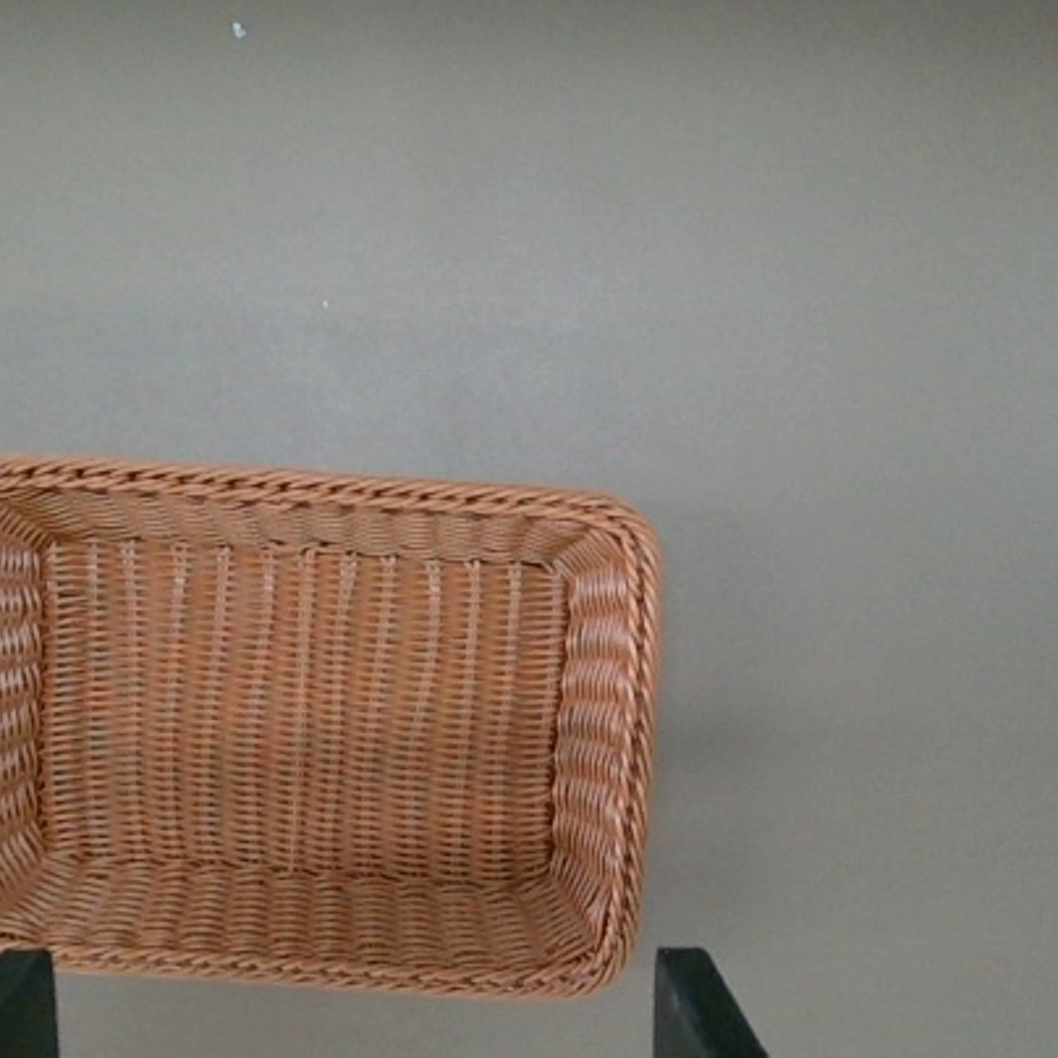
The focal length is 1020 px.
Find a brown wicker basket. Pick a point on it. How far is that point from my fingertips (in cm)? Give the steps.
Where the fingertips would meet: at (358, 971), depth ≈ 16.4 cm
Brown wicker basket: at (276, 726), depth ≈ 53.6 cm
Forward = object depth − fingertip depth = 53.6 − 16.4 = 37.2 cm
Right of the fingertips ≈ -6.7 cm
Down from the fingertips ≈ 1.1 cm
Straight-line distance = √(forward² + right² + down²) = √(37.2² + (-6.7)² + 1.1²) = 37.8 cm
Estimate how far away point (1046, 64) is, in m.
0.524
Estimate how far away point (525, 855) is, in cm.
53.8
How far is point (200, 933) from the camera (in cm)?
49.8
